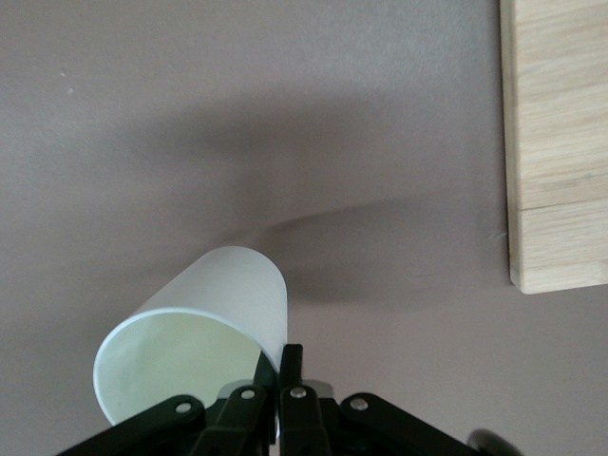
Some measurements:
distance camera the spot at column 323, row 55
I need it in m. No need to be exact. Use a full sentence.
From where the picture was taken, the spot at column 323, row 55 is about 0.19m away.

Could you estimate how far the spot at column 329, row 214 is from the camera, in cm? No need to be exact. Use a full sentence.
The spot at column 329, row 214 lies at roughly 22cm from the camera.

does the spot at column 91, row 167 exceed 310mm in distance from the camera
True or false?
False

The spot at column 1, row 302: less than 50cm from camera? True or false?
True

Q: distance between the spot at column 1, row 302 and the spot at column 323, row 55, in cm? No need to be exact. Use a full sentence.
Between the spot at column 1, row 302 and the spot at column 323, row 55, the distance is 28cm.

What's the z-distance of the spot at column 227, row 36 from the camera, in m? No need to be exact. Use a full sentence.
From the viewpoint of this photo, the spot at column 227, row 36 is 0.19m away.

